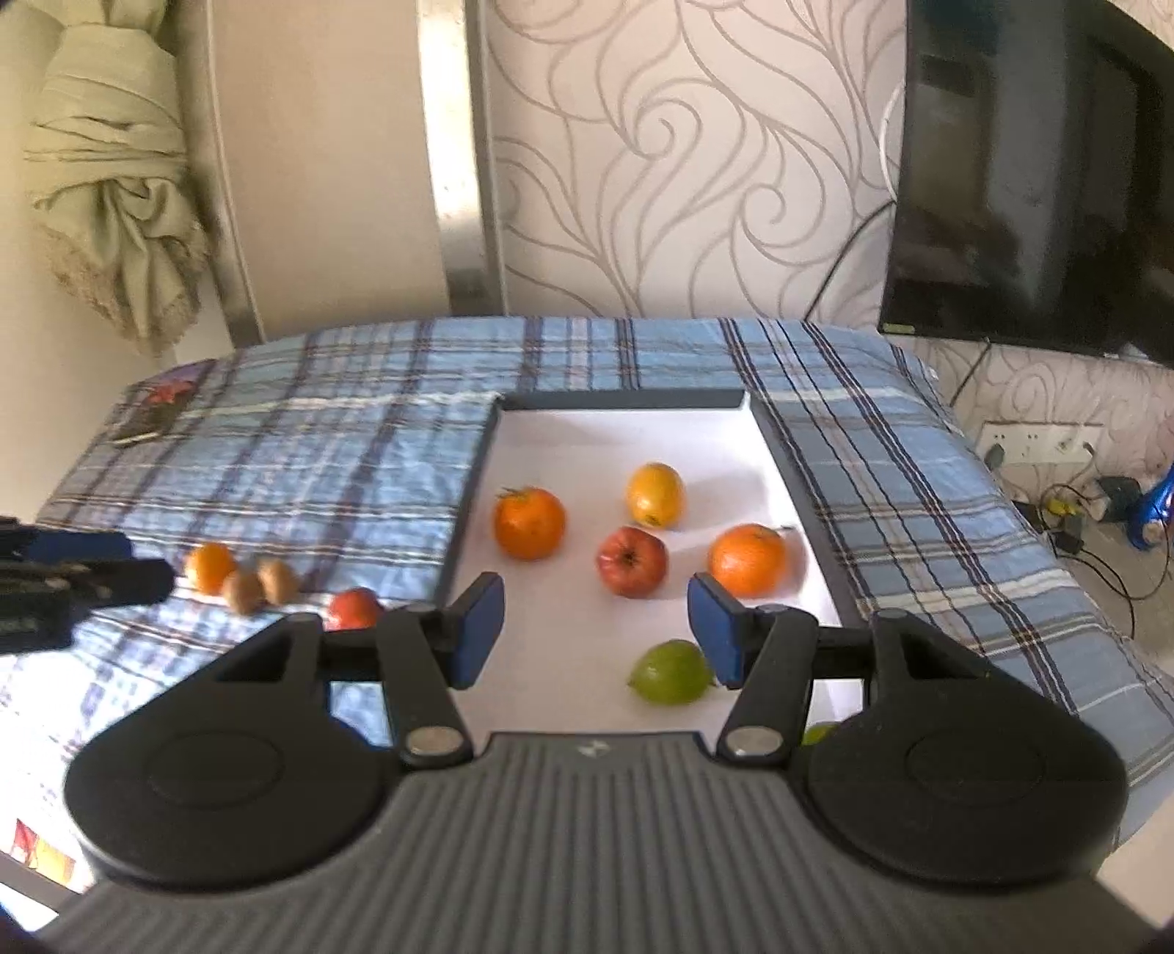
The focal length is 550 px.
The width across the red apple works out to 3.3 centimetres.
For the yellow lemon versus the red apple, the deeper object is the yellow lemon.
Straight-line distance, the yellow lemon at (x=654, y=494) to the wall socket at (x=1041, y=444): 87.2 centimetres.
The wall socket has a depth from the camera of 72.2 centimetres.
